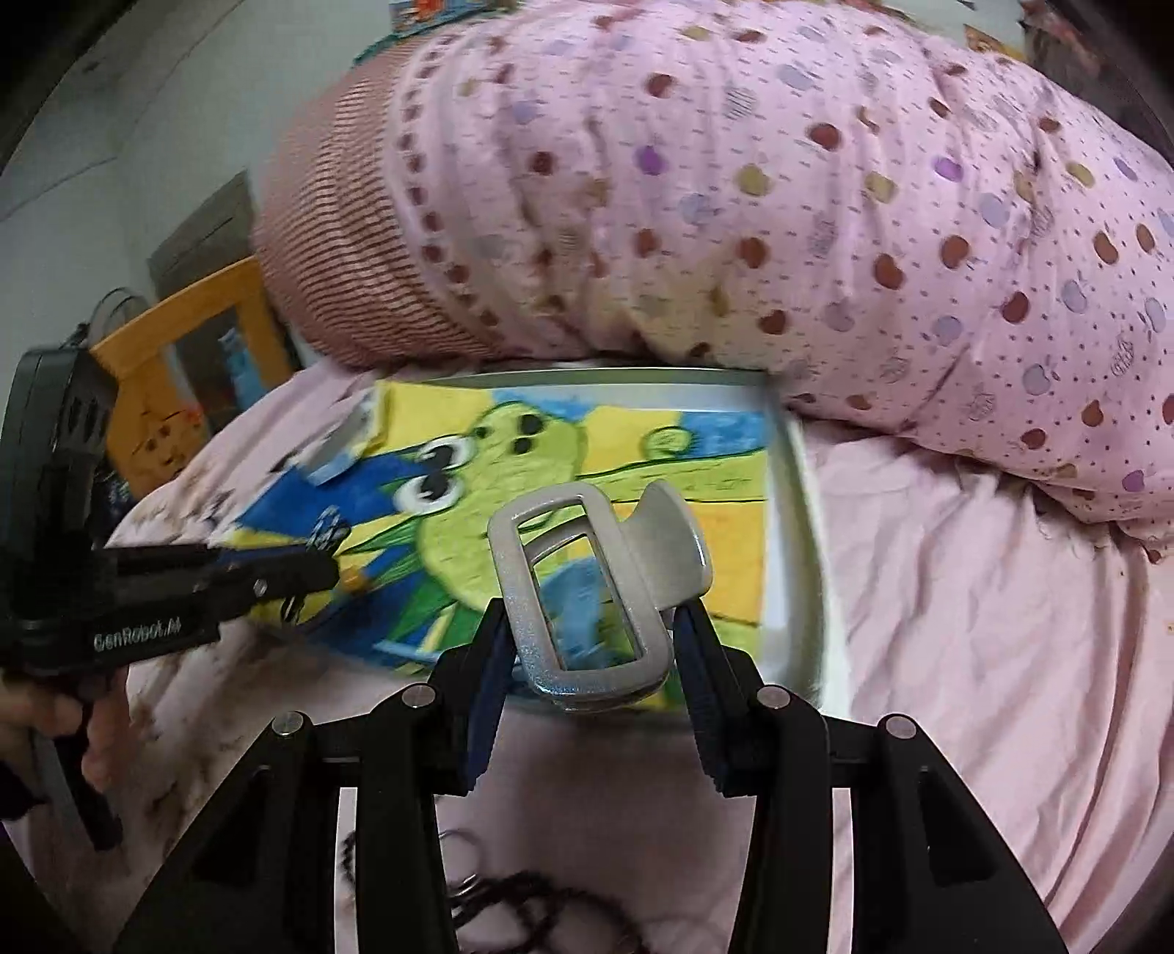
**Question:** I need the width of the white dotted clip.
[A] 7.3 cm
[B] 10.6 cm
[C] 5.0 cm
[D] 3.4 cm
**Answer:** C

